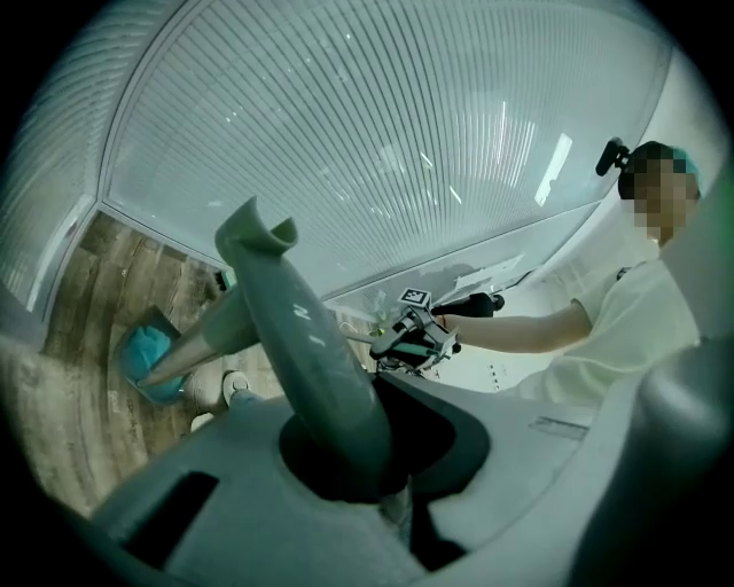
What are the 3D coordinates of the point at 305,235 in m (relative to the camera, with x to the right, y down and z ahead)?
(-0.262, -0.230, 0.655)

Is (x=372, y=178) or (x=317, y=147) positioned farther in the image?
(x=372, y=178)

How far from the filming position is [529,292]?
101.07 inches

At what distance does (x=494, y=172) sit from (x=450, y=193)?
0.209m

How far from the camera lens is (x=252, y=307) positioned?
0.230 feet

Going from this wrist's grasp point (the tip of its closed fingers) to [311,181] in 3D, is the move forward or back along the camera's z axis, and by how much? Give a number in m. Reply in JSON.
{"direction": "forward", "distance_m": 0.345}

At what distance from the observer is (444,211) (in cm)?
68.9

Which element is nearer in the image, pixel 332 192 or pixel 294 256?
pixel 332 192

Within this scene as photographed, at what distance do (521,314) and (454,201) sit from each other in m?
3.156

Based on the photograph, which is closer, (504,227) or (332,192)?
(332,192)

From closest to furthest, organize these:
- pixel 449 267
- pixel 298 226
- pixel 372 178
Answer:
pixel 372 178
pixel 298 226
pixel 449 267

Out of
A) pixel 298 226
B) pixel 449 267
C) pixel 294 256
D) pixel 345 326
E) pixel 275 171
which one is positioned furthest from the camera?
pixel 345 326

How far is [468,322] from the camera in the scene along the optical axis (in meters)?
0.343

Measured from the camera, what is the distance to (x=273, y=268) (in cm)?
7.8

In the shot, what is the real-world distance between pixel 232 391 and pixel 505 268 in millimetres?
2180

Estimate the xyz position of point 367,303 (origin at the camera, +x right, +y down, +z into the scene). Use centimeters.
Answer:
(-2.8, 9.8, 154.2)

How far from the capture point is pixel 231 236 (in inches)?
2.83

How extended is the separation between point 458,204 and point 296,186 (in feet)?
2.108

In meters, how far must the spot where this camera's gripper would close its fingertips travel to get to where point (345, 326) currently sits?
1.465

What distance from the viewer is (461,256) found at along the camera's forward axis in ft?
3.445

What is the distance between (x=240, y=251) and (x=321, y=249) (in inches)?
28.58

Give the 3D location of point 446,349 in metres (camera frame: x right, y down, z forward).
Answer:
(0.161, 0.121, 0.339)

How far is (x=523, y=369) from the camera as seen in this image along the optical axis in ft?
7.619

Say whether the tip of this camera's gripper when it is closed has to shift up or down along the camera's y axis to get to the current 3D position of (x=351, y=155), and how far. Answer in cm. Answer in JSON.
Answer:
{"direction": "up", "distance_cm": 43.8}

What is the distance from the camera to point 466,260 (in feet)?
3.719

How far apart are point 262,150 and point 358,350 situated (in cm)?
157.4

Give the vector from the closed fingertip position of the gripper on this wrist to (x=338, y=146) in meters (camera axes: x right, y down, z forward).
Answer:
(-0.093, -0.444, 0.266)
